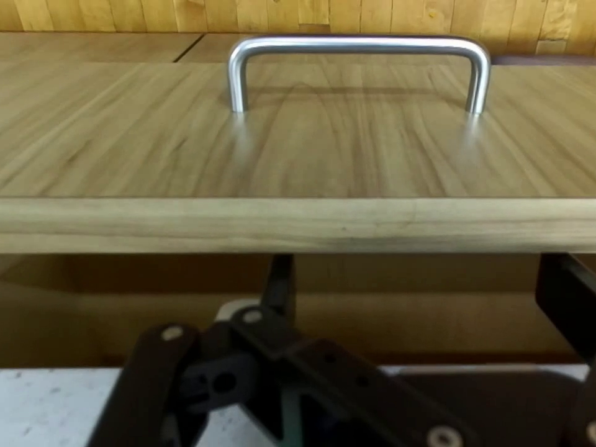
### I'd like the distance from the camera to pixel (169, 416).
Roughly 8.7 centimetres.

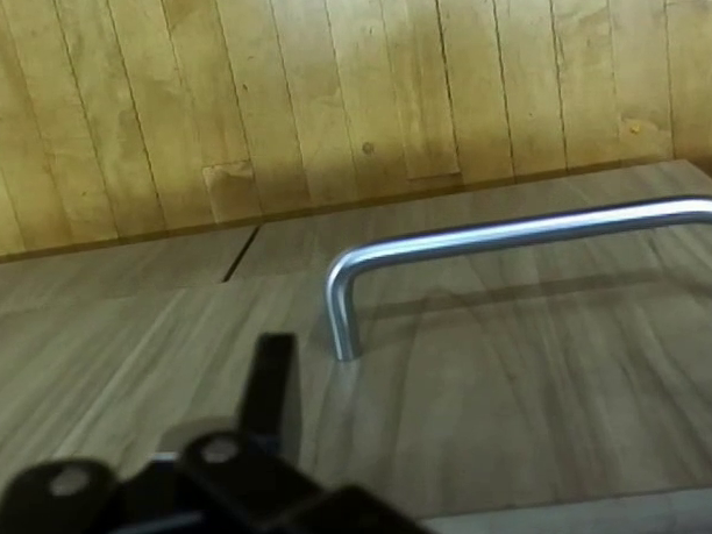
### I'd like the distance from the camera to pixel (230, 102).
Roughly 92.4 centimetres.

